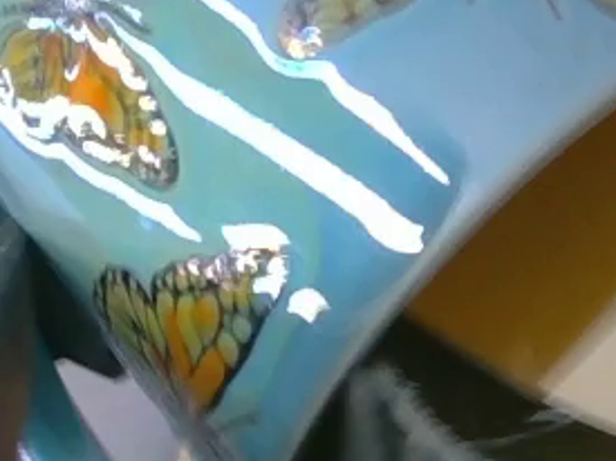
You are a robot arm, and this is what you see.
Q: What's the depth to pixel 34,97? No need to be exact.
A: 11 cm
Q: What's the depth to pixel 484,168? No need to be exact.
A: 9 cm
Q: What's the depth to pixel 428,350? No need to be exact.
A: 10 cm
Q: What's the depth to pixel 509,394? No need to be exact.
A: 9 cm
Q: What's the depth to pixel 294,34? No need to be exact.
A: 10 cm
